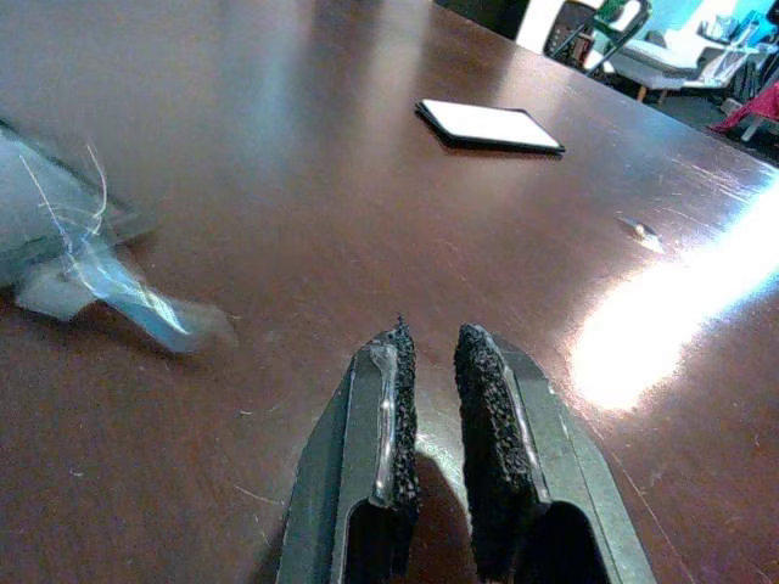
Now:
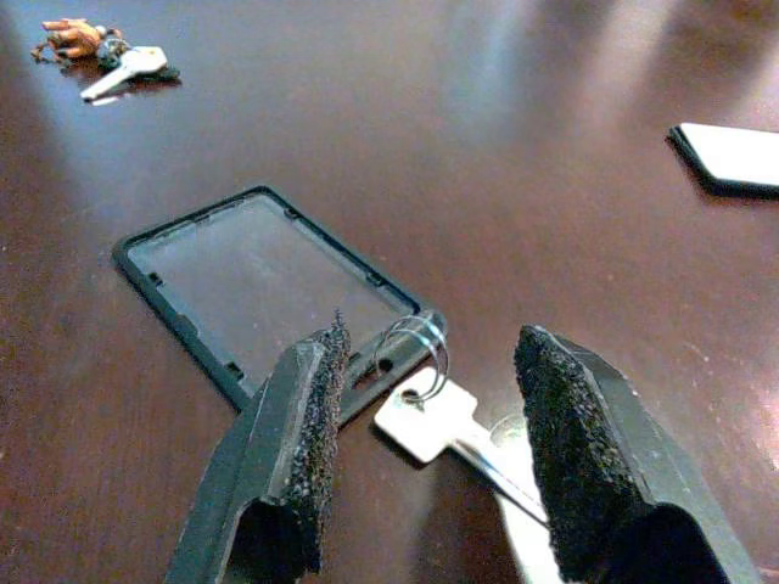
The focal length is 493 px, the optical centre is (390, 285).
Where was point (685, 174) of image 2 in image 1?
[431, 136]
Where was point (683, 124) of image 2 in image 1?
[424, 100]
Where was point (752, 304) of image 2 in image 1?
[482, 215]
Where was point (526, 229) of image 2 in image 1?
[308, 171]
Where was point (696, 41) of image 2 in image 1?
[432, 46]
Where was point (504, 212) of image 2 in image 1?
[288, 159]
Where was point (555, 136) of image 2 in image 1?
[326, 105]
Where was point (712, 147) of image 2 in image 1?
[448, 115]
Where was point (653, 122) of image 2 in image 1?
[404, 98]
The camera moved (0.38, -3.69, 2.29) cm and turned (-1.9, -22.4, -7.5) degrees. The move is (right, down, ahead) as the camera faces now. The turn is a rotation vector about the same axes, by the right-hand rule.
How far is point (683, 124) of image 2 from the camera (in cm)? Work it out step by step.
In image 1: (424, 100)
Lens distortion: small
Corrected for the turn = (424, 100) rotated by (1.9, 22.4, 7.5) degrees = (666, 77)
Parallax in y = 77 − 124 = -47 px
Pixels from centre = 77 − 285 = -208 px
Depth = (focal length × move down − pixels from centre × move ahead) ÷ parallax = (493 × (-3.69) − (-208) × 2.29) ÷ (-47) = (-1819.17 − (-476.32)) ÷ (-47) = -1342.85 ÷ (-47) = 28.6 cm
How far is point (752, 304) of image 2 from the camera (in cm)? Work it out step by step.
In image 1: (482, 215)
Lens distortion: small
Corrected for the turn = (482, 215) rotated by (1.9, 22.4, 7.5) degrees = (722, 213)
Parallax in y = 213 − 304 = -91 px
Pixels from centre = 213 − 285 = -72 px
Depth = (focal length × move down − pixels from centre × move ahead) ÷ parallax = (493 × (-3.69) − (-72) × 2.29) ÷ (-91) = (-1819.17 − (-164.88)) ÷ (-91) = -1654.29 ÷ (-91) = 18.2 cm
